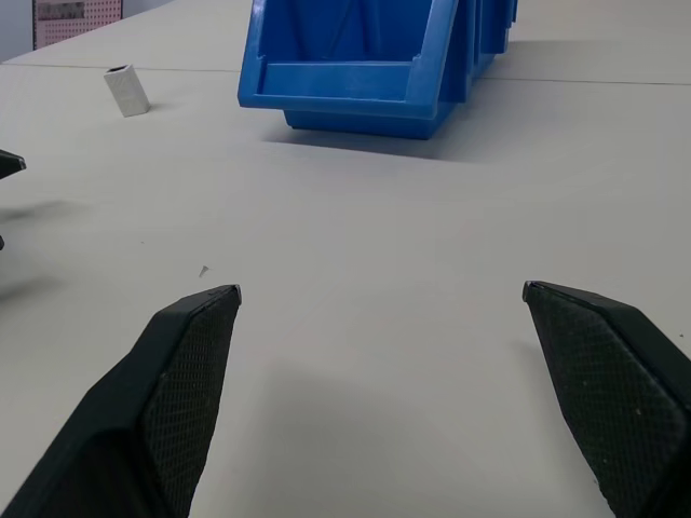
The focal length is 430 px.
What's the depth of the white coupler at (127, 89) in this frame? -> 32.0 centimeters.
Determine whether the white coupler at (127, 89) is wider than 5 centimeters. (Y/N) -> N.
